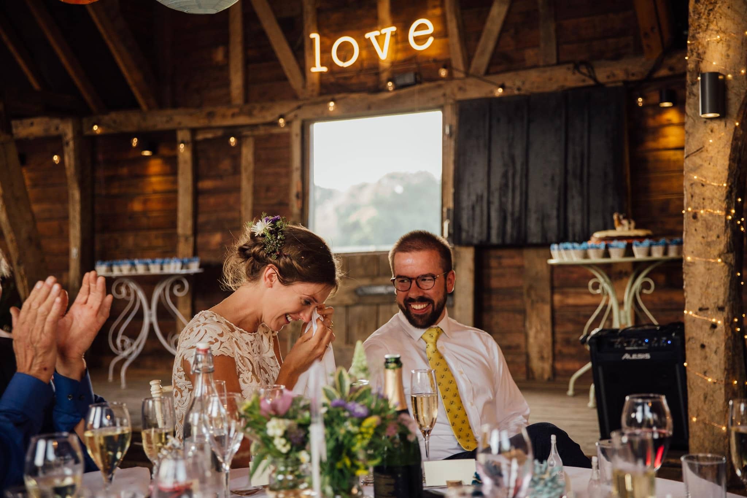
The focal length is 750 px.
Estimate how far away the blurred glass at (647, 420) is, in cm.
136.3
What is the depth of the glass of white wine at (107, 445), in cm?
135.3
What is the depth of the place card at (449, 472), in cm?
158.6
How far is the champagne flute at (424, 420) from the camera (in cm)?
164.8
